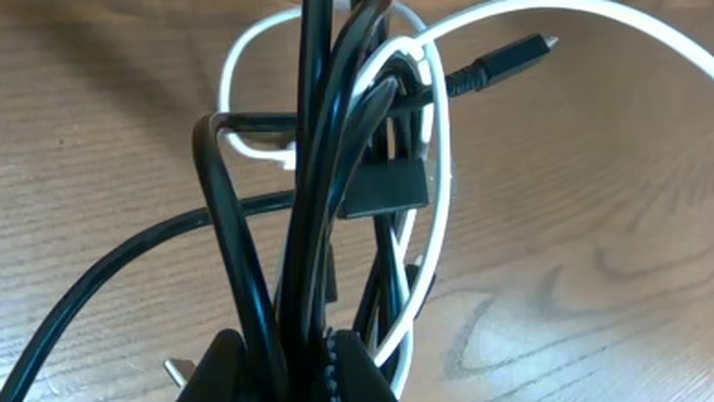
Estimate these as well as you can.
* **farther item, the point at (628, 382) vs the point at (28, 21):** The point at (628, 382)
* **distance camera to the point at (454, 162):** 36.7cm
* **estimated depth of the point at (105, 347):** 23.8cm
